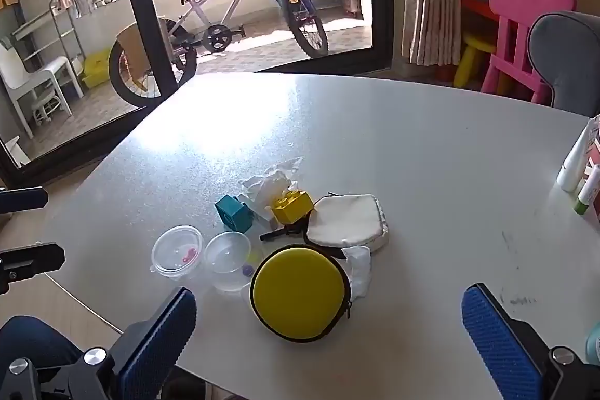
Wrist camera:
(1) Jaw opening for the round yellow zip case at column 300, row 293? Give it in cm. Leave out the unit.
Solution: 7.6
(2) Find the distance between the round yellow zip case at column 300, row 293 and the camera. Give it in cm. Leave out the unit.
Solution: 24.0
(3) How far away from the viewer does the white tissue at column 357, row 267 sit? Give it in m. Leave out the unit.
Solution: 0.261
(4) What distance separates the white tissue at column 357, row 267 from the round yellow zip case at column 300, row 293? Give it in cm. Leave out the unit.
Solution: 5.3
